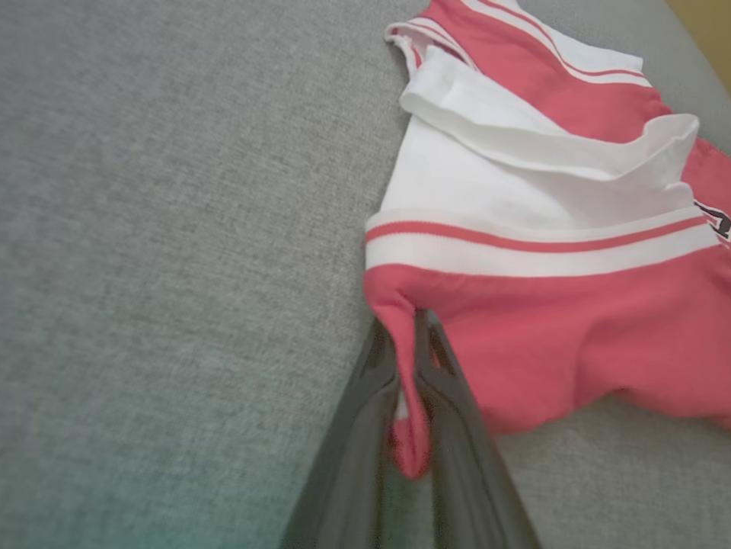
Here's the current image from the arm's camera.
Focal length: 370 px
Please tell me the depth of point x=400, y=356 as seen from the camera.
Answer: about 84 mm
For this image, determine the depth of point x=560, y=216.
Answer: about 129 mm
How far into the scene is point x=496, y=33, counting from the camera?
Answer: about 197 mm
